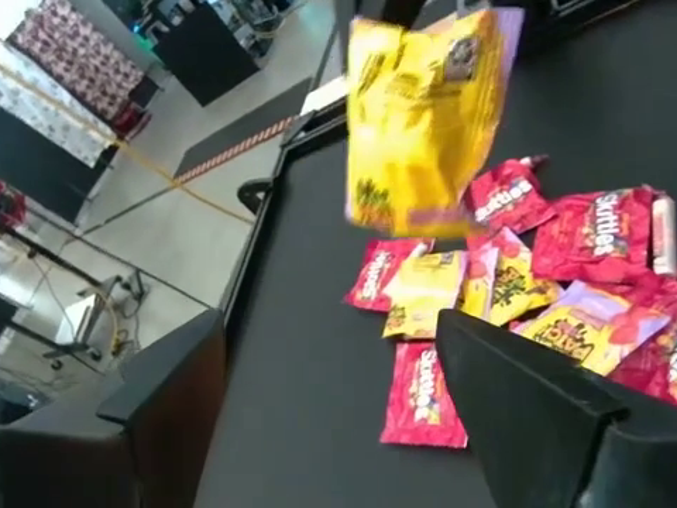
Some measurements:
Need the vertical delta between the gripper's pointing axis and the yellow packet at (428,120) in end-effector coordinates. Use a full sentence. Measured in the wrist cam image, the yellow packet at (428,120)'s vertical distance from the end effector's aim line is 0.05 meters up.
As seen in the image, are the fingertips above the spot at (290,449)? Yes.
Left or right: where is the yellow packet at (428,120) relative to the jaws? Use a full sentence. The lateral correction needed for the yellow packet at (428,120) is to the right.
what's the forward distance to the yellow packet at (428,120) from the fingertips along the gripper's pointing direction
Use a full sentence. Measured along the approach axis, the fingertips are short of the yellow packet at (428,120) by 0.07 meters.
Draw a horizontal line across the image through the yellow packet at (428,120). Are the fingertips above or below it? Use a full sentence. In the image, the fingertips are below the yellow packet at (428,120).
